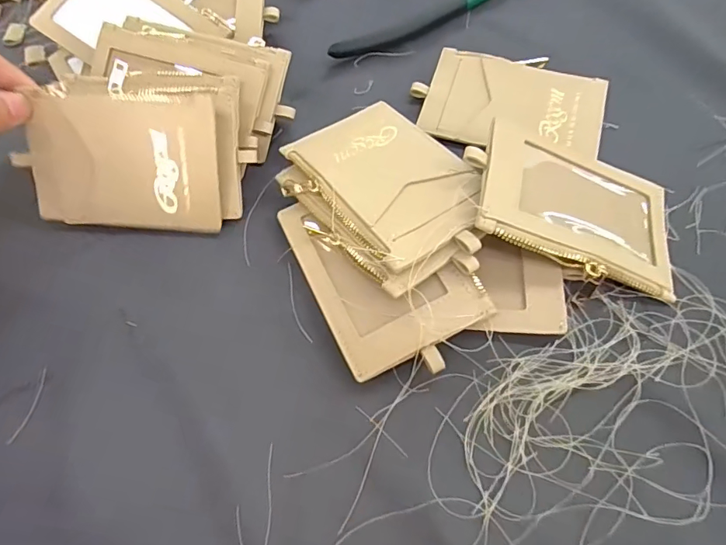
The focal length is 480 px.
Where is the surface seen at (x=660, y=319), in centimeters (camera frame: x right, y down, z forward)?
(14.6, 2.3, 24.3)

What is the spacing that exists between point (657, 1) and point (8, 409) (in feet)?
1.616

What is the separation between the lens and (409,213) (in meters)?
0.240

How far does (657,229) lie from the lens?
0.267 metres

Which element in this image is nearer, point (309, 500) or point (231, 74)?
point (309, 500)

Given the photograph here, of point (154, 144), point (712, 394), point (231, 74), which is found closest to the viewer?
point (712, 394)

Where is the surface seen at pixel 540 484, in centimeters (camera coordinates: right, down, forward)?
(7.5, 9.0, 21.1)

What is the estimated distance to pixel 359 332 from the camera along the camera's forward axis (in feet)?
0.768

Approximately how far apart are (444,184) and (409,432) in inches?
4.85

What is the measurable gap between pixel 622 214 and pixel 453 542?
18.5 cm

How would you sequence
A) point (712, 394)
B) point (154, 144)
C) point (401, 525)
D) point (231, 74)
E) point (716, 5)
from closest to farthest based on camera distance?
point (401, 525), point (712, 394), point (154, 144), point (231, 74), point (716, 5)

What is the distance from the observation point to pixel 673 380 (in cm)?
22.8

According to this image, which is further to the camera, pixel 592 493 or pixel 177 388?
pixel 177 388

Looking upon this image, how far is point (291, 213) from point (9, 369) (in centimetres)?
16.6

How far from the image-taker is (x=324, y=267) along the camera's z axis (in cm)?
25.4

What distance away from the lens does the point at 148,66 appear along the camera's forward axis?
0.282m

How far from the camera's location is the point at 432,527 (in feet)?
0.664

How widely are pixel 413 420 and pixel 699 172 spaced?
22.4 centimetres

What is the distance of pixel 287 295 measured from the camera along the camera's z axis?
26.0 centimetres

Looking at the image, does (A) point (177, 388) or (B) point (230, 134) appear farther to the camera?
(B) point (230, 134)

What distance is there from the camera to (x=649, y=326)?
0.792 ft

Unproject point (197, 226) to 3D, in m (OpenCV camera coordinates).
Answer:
(-0.096, -0.027, 0.276)

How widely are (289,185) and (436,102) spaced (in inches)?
4.56
